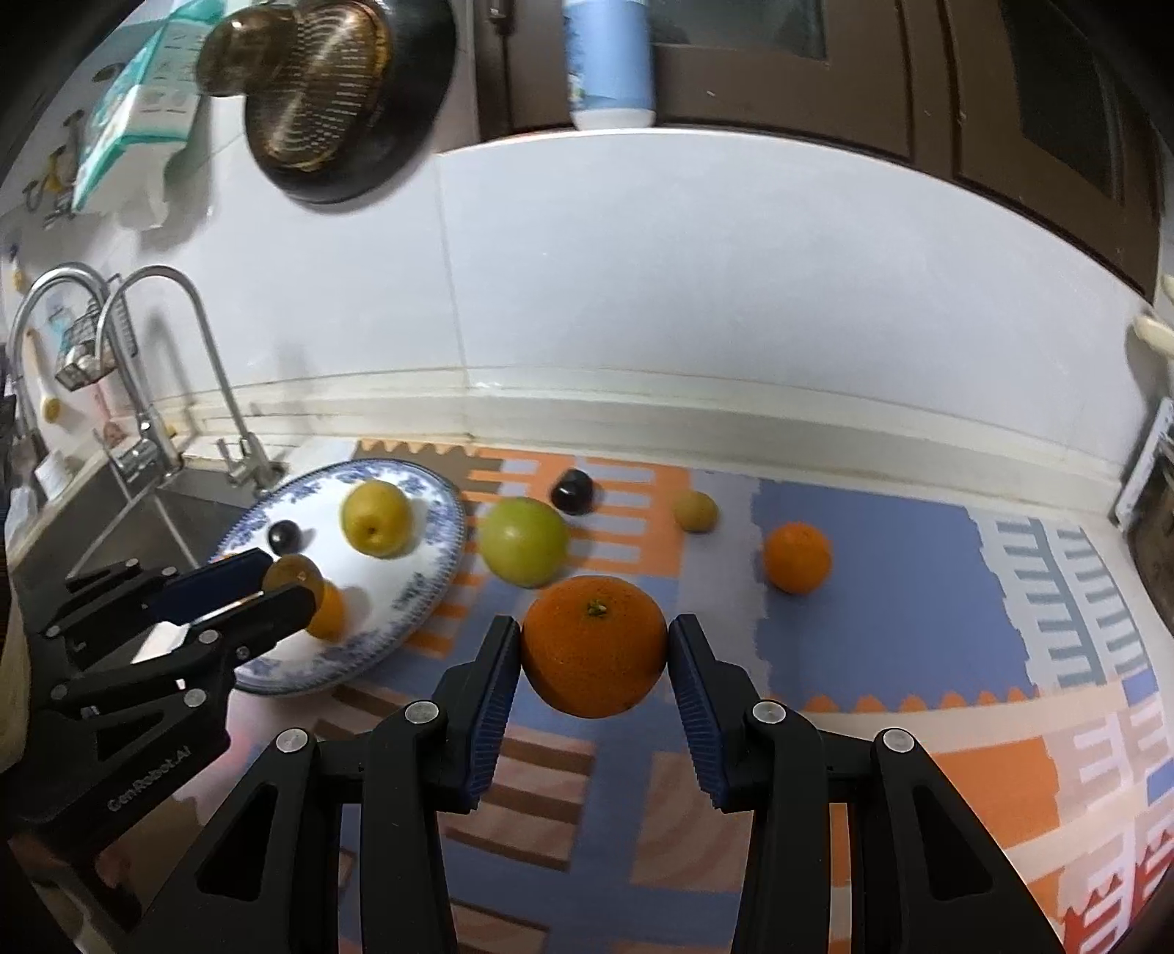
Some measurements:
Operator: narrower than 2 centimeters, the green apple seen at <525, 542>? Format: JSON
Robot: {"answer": false}
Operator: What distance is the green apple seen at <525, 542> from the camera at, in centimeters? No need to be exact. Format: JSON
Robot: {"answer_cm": 23}
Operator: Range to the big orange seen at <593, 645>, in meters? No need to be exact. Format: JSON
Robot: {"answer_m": 0.10}
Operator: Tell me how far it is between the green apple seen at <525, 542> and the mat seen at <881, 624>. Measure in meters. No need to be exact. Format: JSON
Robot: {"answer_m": 0.20}
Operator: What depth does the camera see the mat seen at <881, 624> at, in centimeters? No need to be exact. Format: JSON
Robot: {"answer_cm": 21}
